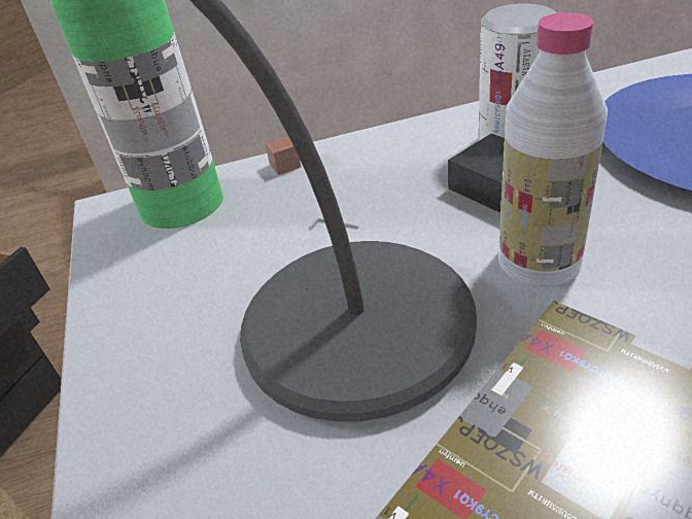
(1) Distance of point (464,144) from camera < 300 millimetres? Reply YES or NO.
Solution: NO
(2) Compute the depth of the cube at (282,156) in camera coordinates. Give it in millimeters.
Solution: 574 millimetres
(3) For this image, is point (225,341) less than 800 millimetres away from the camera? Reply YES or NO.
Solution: YES
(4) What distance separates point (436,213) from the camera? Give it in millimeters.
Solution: 505 millimetres
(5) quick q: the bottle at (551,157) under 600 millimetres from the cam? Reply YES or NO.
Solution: YES
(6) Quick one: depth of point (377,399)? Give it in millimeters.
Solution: 345 millimetres
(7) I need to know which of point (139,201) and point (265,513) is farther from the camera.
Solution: point (139,201)
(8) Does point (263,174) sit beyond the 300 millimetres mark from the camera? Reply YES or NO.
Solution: YES
